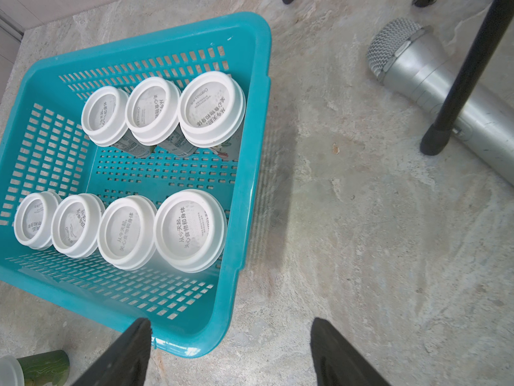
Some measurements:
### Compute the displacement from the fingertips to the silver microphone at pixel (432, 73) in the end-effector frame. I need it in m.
0.177 m right, 0.098 m up and 0.158 m forward, gripper frame.

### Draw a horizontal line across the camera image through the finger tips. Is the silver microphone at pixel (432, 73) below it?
No.

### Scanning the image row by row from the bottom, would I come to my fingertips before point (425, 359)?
No.

